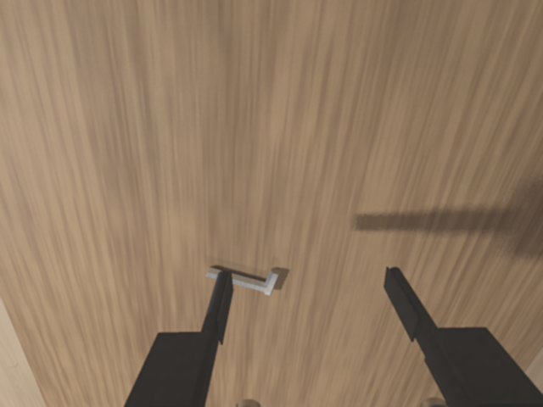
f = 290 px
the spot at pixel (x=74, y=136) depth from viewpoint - 13.8 cm
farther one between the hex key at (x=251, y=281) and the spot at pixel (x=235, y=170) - The hex key at (x=251, y=281)
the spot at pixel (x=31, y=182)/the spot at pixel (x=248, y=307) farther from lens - The spot at pixel (x=248, y=307)
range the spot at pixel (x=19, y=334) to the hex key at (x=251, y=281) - 16.8 cm
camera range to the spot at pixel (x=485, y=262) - 16.5 cm
